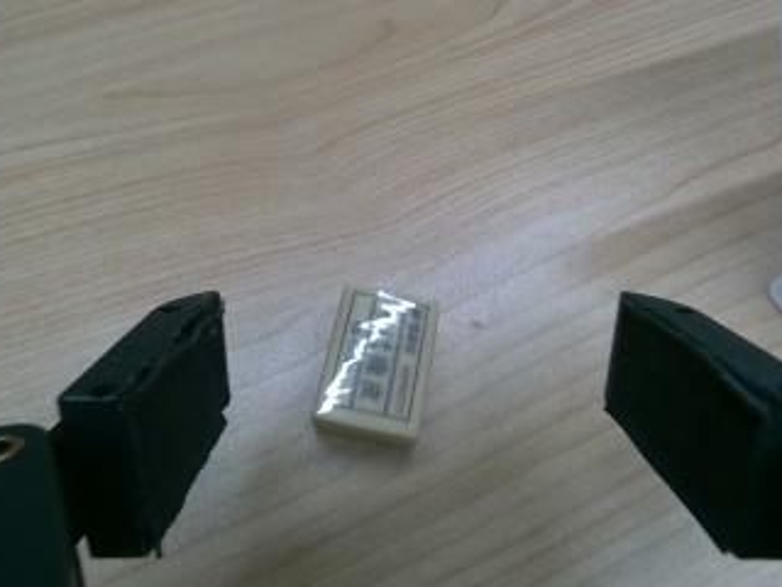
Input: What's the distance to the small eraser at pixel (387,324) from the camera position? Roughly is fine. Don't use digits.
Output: twelve centimetres
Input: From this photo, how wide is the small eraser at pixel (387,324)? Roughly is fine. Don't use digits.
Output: two centimetres
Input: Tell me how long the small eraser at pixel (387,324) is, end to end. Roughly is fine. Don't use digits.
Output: three centimetres
